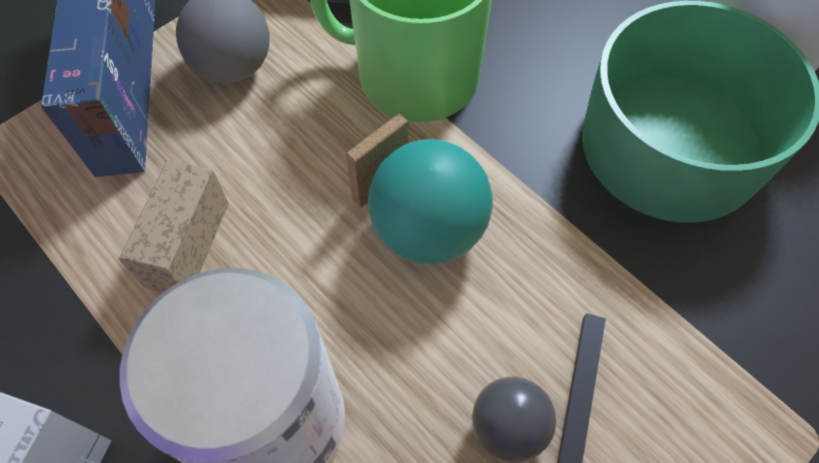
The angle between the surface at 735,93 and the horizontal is 85 degrees.
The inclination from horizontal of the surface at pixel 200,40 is 49 degrees.
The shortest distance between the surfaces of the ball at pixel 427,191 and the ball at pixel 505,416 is 7 cm.
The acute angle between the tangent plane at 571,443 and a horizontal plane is 0 degrees.
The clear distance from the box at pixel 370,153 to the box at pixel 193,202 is 7 cm.
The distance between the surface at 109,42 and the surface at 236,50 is 7 cm.
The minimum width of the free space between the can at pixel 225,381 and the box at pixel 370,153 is 9 cm.
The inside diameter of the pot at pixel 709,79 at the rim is 11 cm.
